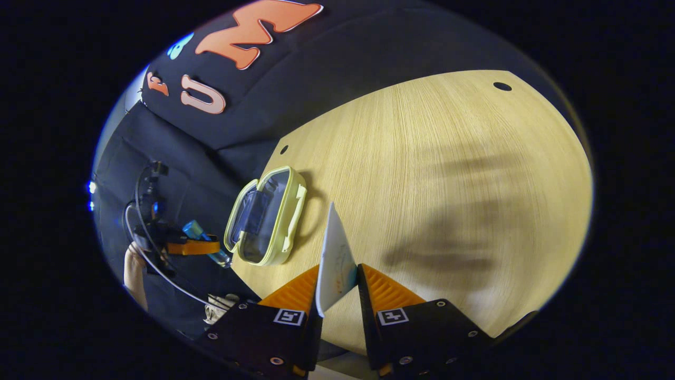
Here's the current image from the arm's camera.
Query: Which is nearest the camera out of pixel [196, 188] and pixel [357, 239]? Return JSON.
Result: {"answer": "pixel [357, 239]"}
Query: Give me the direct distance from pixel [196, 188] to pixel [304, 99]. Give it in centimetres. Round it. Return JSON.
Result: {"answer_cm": 88}
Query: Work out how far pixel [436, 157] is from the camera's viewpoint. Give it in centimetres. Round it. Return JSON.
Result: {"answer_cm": 25}
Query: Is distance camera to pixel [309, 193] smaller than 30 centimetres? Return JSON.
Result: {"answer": false}
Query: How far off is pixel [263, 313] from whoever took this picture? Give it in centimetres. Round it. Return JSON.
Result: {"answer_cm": 6}
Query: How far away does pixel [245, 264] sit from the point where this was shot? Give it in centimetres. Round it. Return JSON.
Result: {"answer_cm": 53}
